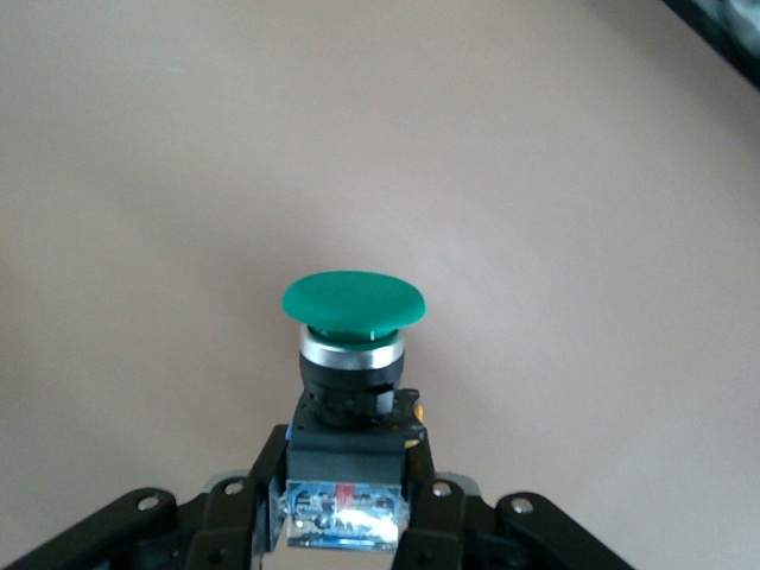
How long is the green button, as best you can tell (millimetres)? Answer in a sentence.
I make the green button about 39 millimeters.
